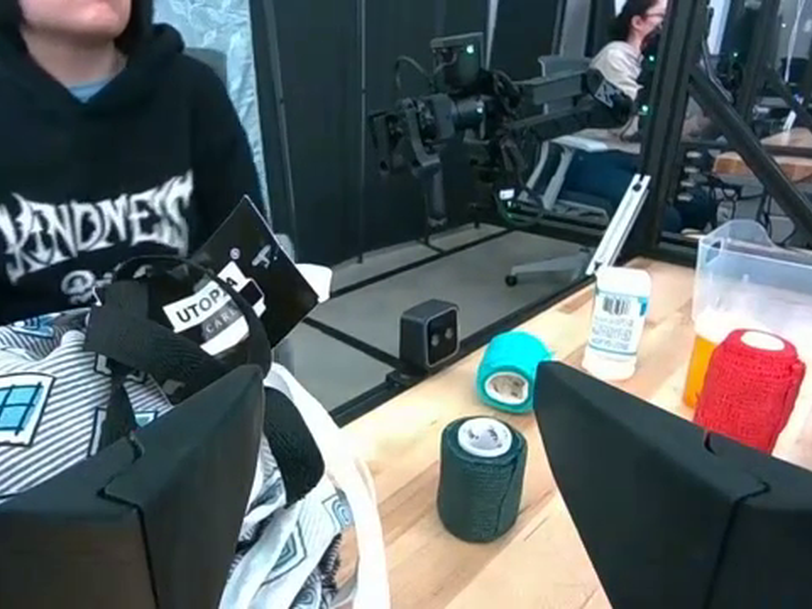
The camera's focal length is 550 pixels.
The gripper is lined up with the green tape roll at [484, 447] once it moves 5.5 centimetres right and 11.8 centimetres down.
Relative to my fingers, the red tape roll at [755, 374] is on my right.
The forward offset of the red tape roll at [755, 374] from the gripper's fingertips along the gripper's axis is 14.6 centimetres.
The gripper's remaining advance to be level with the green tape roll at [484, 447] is 14.8 centimetres.
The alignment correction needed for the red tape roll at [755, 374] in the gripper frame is 18.7 centimetres right and 7.4 centimetres down.
